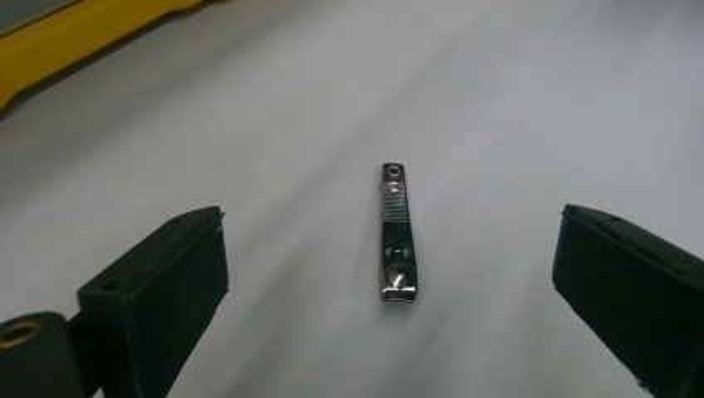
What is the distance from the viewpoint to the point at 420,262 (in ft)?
0.438

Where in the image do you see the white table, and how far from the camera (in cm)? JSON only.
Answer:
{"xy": [530, 100], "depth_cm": 17.7}

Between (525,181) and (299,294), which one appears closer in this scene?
(299,294)

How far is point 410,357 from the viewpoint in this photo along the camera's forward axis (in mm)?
118

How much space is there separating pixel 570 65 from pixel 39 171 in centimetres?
25.3

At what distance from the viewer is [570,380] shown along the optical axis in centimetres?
11.7

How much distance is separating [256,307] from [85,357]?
7.0 centimetres

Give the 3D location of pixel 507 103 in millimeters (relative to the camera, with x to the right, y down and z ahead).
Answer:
(75, -47, 175)

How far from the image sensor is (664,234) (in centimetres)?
14.5

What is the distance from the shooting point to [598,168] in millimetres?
159

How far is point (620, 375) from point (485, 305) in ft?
0.155

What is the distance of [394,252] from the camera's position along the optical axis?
123mm

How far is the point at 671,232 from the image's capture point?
0.478 feet

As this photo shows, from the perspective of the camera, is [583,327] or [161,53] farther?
[161,53]

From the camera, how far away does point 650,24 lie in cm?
21.0

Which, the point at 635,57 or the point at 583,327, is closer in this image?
the point at 583,327

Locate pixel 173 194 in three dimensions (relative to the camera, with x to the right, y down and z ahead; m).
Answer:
(-0.070, -0.002, 0.141)

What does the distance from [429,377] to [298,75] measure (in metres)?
0.142
